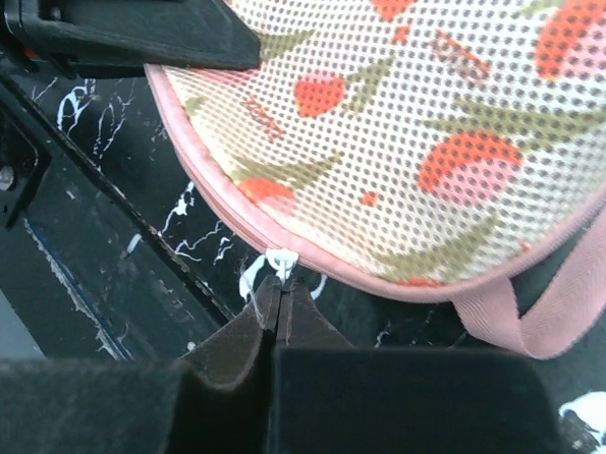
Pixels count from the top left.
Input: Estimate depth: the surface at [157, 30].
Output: The camera is 16.2 centimetres from the surface at [157, 30].
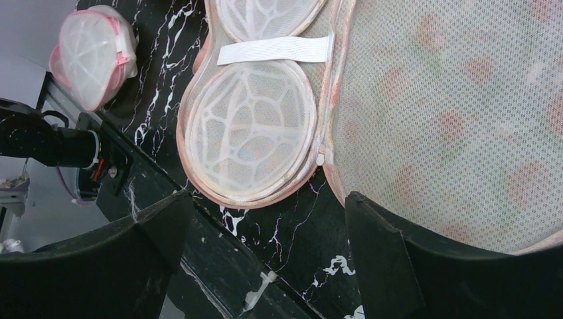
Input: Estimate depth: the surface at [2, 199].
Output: The camera is 66.1 centimetres from the surface at [2, 199].
